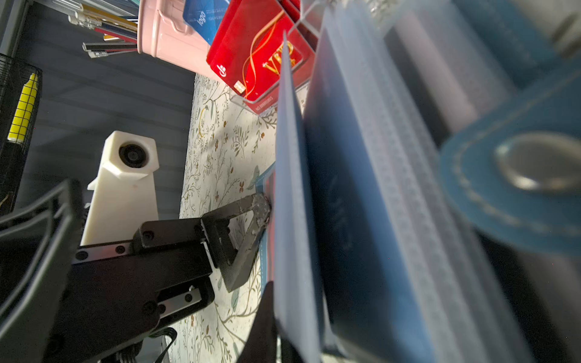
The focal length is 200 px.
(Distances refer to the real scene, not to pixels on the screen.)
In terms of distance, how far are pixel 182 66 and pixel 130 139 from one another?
0.597 feet

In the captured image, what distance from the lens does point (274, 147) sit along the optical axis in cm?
16.8

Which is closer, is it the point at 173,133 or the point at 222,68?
the point at 222,68

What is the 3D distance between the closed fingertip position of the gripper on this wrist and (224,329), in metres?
0.156

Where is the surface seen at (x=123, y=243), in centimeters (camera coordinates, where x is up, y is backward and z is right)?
(-4.3, -14.2, -10.9)

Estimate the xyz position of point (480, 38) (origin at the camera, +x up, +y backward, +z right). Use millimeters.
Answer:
(39, -62, 61)

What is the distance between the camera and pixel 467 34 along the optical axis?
0.203ft

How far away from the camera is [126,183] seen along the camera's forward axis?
0.529 ft

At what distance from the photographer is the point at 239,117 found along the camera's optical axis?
0.799ft

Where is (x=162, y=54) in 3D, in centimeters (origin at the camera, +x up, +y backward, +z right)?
(15.6, -27.7, -15.9)

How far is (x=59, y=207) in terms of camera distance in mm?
68

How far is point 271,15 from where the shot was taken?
0.118m

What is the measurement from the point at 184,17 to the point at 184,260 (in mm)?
179

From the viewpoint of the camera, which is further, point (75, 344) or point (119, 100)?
point (119, 100)

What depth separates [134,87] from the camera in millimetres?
558

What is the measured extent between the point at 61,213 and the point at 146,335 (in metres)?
0.089

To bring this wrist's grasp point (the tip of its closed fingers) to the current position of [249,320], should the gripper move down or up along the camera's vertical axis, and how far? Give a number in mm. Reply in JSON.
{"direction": "down", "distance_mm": 59}

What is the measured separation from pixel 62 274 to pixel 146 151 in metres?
0.129

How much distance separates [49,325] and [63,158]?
0.574 m

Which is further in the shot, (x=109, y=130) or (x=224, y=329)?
(x=109, y=130)

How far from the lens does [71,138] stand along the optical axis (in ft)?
1.556

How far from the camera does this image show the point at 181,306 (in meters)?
0.145

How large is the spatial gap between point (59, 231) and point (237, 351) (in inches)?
6.74

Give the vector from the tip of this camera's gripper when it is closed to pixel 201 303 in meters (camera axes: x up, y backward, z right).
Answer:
(-0.043, -0.066, -0.060)

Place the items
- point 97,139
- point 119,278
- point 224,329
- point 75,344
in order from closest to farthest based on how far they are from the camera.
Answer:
point 75,344 < point 119,278 < point 224,329 < point 97,139

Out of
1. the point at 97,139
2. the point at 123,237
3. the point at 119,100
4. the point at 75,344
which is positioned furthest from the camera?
the point at 119,100

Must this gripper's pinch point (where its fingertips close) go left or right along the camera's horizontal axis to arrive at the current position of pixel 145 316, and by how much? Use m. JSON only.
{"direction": "left", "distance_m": 0.078}
